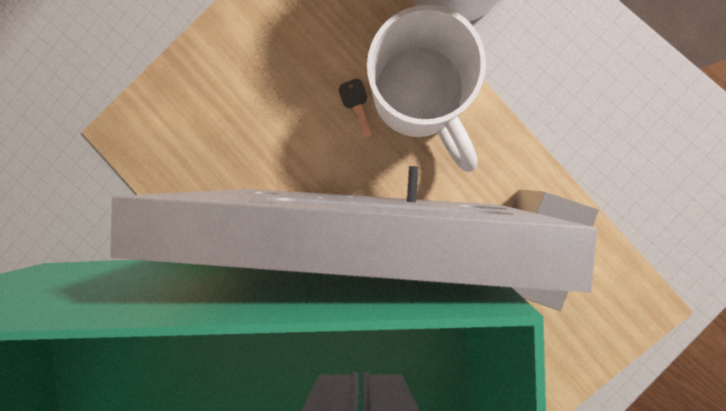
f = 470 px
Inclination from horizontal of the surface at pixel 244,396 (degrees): 0
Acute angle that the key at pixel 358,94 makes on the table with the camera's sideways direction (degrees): 71
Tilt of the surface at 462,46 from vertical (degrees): 0
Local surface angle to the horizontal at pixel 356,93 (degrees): 0
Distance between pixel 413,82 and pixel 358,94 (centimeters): 4
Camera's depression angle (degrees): 85
